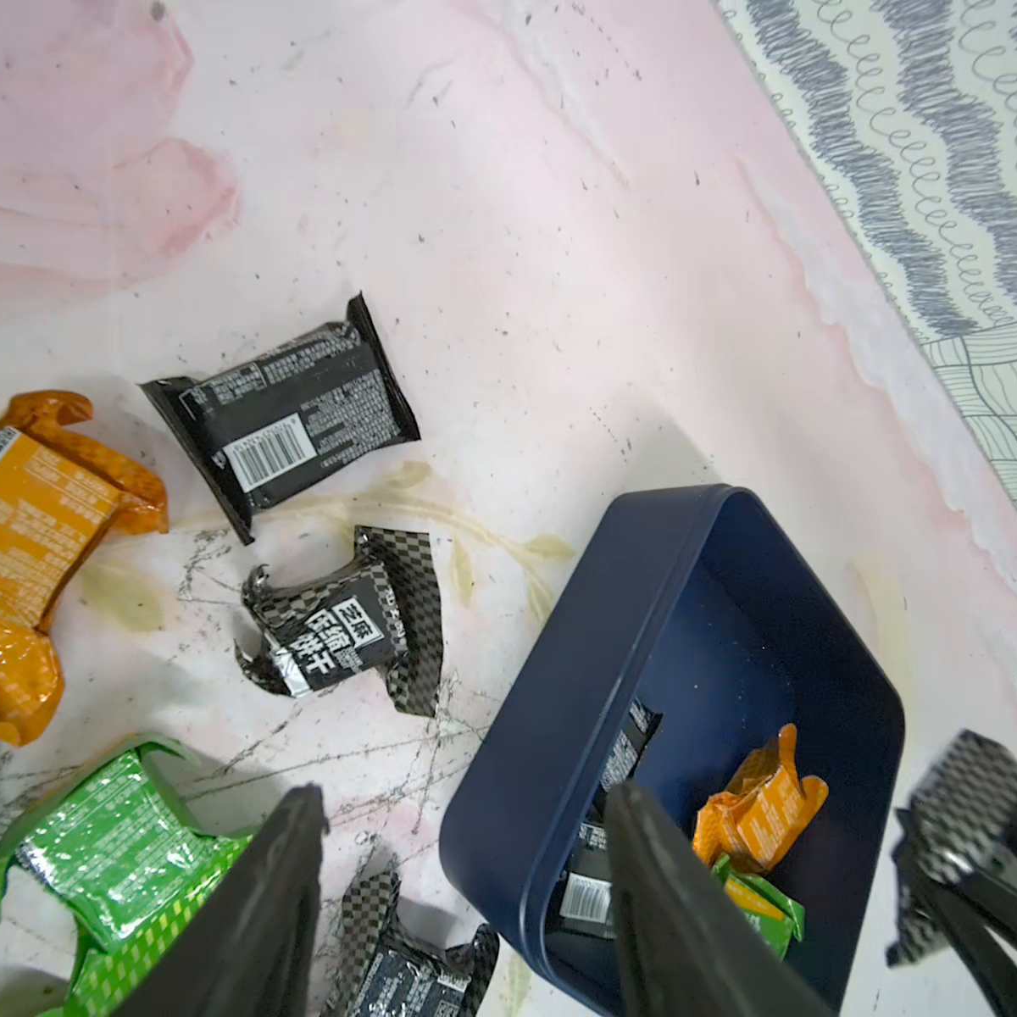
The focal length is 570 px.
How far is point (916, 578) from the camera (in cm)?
44.2
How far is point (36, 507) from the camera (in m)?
0.15
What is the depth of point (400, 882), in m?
0.20
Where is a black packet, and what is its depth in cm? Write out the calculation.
Position in the image: (276, 421)
Opposite edges: (195, 464), (394, 377)
Apparent span = √((394 − 195)² + (464 − 377)²) = 217 px
Real span ≈ 7.2 cm
Distance = focal length × real span / apparent span = 570 × 7.2 / 217 = 18.9 cm
